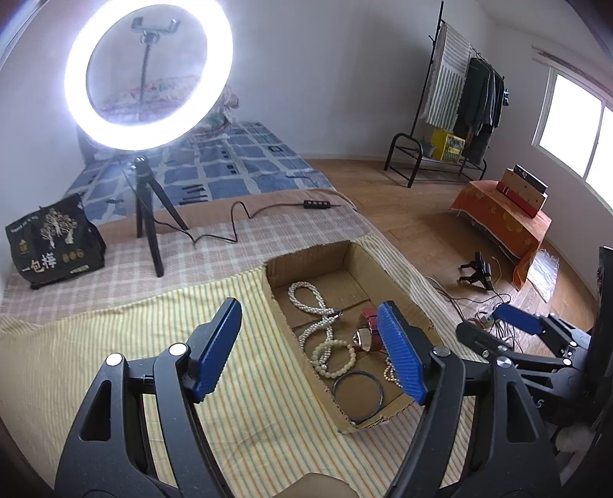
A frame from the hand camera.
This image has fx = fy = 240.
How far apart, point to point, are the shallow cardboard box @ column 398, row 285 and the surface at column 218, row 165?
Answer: 709 mm
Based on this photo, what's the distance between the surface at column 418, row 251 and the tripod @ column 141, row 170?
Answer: 1137 mm
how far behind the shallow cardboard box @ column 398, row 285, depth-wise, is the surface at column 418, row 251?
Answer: 744 mm
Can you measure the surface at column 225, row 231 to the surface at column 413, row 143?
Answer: 2052 mm
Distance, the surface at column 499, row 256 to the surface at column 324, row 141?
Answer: 1566 mm
